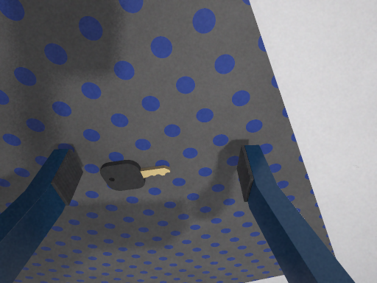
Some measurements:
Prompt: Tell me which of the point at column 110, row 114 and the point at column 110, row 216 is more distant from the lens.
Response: point at column 110, row 216

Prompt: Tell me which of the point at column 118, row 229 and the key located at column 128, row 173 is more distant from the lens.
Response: point at column 118, row 229

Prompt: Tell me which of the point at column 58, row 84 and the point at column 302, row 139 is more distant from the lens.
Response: point at column 302, row 139

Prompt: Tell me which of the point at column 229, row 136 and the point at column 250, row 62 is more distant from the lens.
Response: point at column 229, row 136

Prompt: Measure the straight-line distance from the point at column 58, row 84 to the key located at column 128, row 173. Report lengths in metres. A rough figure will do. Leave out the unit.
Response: 0.07

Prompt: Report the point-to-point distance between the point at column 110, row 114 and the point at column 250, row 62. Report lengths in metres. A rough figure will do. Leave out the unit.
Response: 0.08

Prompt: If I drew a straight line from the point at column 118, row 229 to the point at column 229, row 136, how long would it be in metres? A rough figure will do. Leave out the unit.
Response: 0.15

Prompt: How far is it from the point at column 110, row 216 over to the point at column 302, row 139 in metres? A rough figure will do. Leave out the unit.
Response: 0.17

